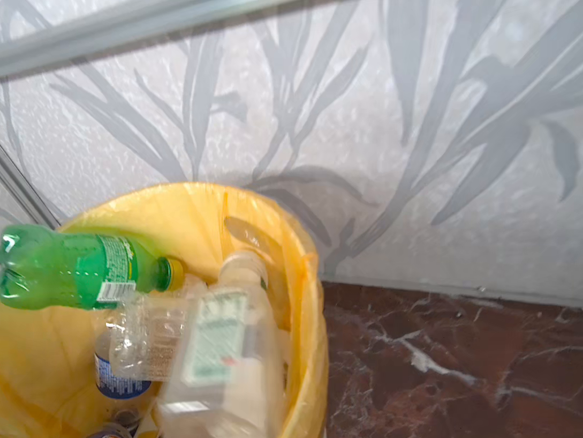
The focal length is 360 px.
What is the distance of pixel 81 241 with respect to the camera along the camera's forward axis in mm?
256

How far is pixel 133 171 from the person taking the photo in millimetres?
569

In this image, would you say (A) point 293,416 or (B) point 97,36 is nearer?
(A) point 293,416

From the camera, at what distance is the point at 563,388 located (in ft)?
1.46

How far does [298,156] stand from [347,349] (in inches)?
9.65

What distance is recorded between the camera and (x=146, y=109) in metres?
0.49

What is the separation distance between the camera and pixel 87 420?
0.30 meters

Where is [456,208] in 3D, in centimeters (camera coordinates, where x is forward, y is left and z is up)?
(49.4, -18.5, 0.8)

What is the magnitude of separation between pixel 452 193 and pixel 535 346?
0.19 meters

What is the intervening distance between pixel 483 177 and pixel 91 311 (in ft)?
1.44

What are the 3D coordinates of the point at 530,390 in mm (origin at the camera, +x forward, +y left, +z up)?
(446, -246, -175)

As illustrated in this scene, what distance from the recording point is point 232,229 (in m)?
0.31

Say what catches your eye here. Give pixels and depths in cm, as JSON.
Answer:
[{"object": "pale green label", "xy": [222, 377], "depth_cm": 18.8}, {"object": "green bottle", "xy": [67, 271], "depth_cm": 24.0}]

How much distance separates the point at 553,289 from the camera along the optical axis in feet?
1.72

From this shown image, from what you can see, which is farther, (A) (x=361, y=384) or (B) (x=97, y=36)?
(A) (x=361, y=384)

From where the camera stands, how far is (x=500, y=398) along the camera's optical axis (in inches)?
17.41

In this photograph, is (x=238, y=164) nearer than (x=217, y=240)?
No

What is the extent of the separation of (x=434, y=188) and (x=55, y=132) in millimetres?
564
